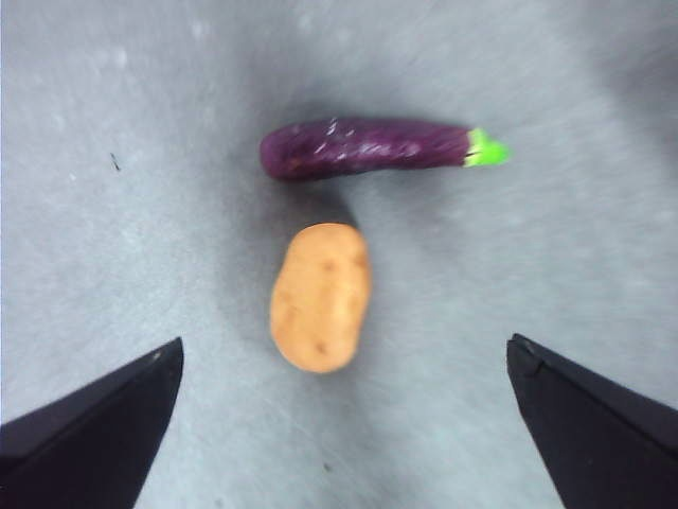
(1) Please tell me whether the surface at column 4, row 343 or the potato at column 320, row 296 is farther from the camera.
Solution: the surface at column 4, row 343
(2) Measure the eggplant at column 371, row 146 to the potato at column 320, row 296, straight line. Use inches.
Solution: 4.2 inches
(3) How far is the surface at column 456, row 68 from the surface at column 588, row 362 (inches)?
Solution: 9.0 inches
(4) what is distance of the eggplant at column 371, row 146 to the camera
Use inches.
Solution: 12.5 inches
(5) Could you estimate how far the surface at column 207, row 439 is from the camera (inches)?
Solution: 12.6 inches
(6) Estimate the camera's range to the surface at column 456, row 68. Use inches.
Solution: 14.2 inches
